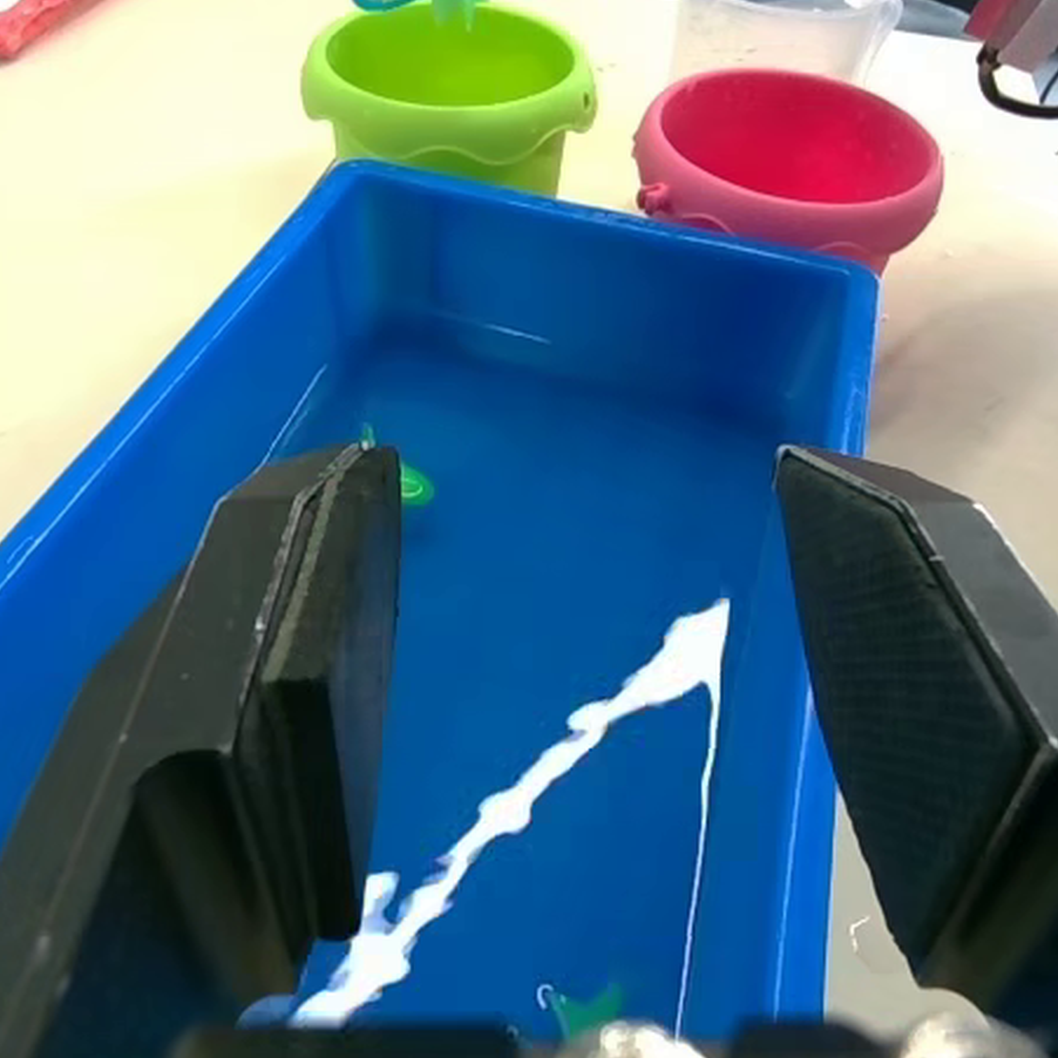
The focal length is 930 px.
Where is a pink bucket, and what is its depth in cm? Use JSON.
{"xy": [805, 160], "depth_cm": 38.7}
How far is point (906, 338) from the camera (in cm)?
41.0
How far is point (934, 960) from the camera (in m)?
0.068
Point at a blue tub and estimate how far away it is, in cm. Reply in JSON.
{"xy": [592, 376], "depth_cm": 34.3}
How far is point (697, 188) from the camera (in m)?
0.314
